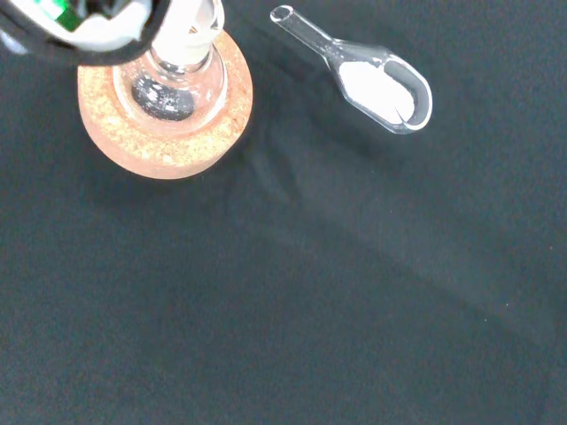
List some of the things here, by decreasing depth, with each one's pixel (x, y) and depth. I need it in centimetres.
1. clear glass scoop: [379, 83], 31.2 cm
2. white powder: [368, 85], 31.0 cm
3. round cork ring: [143, 152], 24.0 cm
4. clear glass flask: [179, 86], 23.4 cm

